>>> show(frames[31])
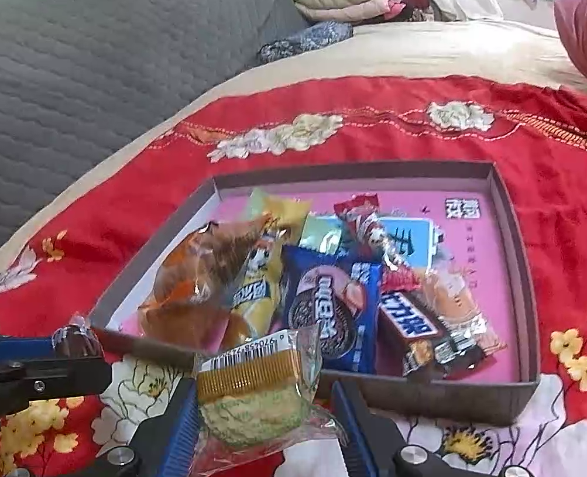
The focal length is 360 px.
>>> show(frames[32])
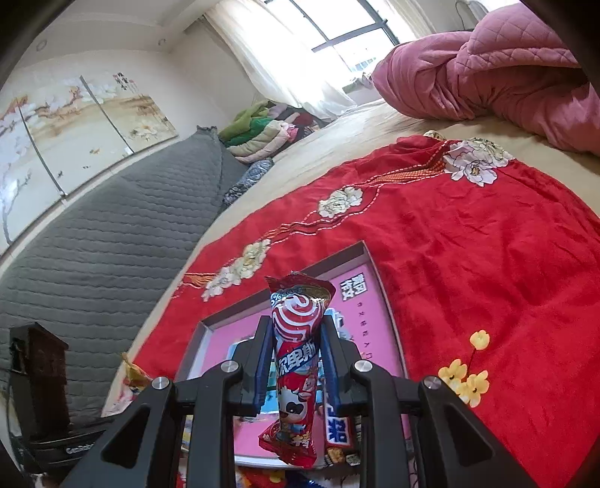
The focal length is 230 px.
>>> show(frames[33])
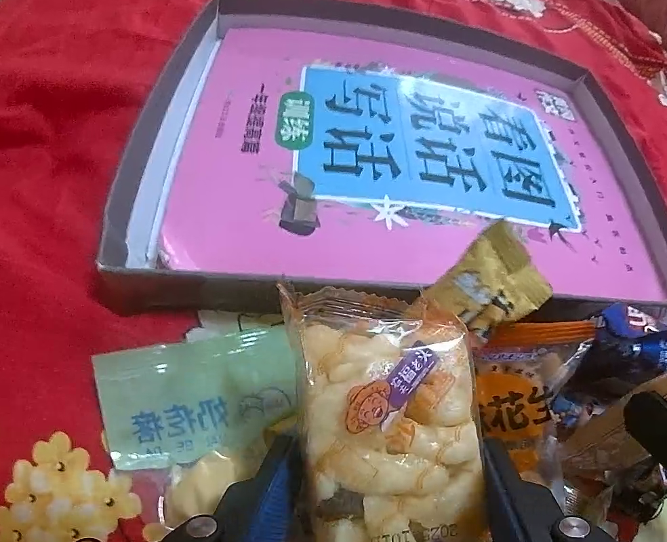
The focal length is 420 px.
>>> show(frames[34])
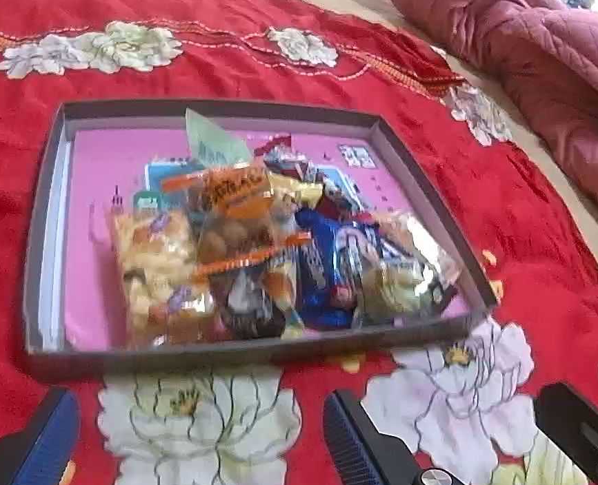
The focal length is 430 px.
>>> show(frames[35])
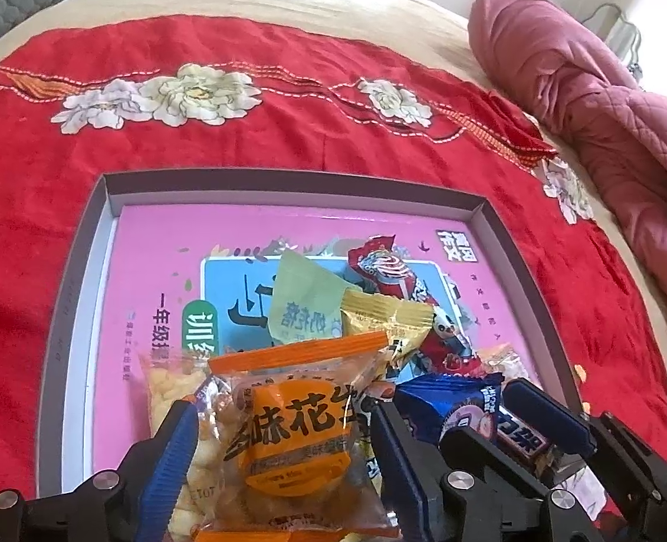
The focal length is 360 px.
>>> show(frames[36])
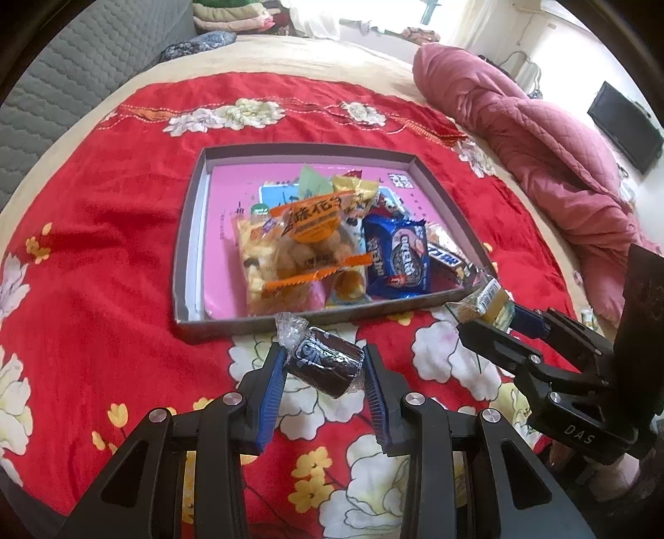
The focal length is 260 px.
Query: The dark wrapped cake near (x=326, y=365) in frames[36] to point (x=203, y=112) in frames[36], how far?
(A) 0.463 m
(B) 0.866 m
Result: (A) 0.463 m
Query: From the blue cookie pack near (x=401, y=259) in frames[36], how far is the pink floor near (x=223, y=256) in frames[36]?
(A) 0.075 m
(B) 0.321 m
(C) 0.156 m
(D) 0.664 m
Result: (C) 0.156 m
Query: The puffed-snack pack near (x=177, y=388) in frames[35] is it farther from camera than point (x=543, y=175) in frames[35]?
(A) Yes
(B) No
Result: (B) No
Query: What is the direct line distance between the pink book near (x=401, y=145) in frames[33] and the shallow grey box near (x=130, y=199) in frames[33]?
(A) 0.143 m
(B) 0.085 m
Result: (A) 0.143 m
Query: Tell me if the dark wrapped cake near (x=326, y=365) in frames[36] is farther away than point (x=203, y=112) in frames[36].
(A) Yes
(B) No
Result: (B) No
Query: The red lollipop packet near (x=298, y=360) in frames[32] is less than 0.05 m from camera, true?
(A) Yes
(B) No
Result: (B) No
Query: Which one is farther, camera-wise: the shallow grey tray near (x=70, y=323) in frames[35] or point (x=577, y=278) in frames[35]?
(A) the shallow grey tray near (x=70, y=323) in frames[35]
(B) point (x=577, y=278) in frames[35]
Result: (B) point (x=577, y=278) in frames[35]
